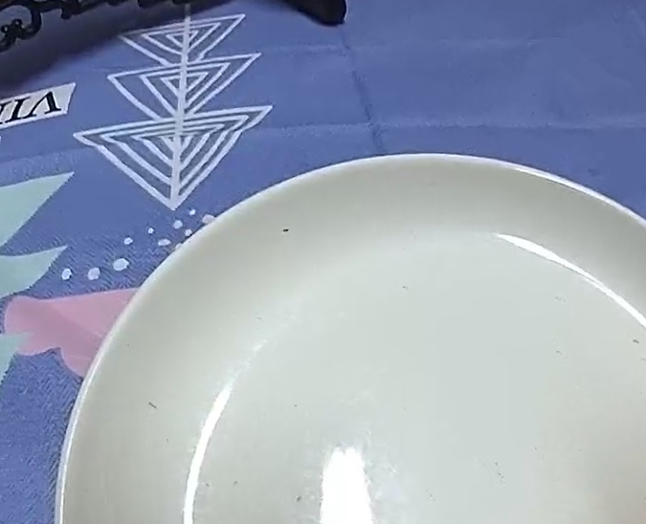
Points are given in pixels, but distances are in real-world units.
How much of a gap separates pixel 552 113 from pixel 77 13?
0.955 ft

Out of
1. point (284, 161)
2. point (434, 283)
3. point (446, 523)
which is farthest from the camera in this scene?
point (284, 161)

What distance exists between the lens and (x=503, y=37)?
1.205 ft

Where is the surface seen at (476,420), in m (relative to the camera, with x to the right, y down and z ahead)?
(0.052, 0.052, 0.189)

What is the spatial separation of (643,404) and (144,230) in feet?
0.71

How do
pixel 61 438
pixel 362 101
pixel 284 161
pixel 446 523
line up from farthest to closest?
pixel 362 101, pixel 284 161, pixel 61 438, pixel 446 523

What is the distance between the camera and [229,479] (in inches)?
6.76

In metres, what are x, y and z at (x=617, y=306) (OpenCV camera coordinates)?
(0.119, 0.012, 0.217)

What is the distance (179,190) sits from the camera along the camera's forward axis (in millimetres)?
268

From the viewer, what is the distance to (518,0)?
409 mm

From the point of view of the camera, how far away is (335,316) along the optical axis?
0.694ft

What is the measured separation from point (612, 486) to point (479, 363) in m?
0.06

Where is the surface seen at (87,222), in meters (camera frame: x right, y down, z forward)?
(-0.107, -0.022, 0.256)

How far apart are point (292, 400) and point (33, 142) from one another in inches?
8.61

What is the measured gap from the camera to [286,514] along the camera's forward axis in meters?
0.17

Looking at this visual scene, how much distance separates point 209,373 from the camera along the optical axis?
7.49 inches

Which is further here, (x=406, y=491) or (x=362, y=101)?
(x=362, y=101)

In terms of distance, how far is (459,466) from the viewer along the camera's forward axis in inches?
7.03

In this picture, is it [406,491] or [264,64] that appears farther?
[264,64]

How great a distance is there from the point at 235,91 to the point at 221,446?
213mm

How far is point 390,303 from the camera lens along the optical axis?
21.6 cm

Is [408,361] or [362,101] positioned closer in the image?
[408,361]

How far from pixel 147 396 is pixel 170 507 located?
36 millimetres
